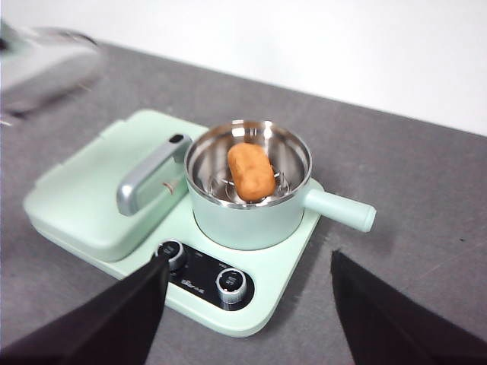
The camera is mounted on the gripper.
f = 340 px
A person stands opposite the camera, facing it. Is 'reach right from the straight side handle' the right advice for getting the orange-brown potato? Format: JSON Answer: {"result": "yes"}
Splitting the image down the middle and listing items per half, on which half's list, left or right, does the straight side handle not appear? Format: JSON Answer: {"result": "left"}
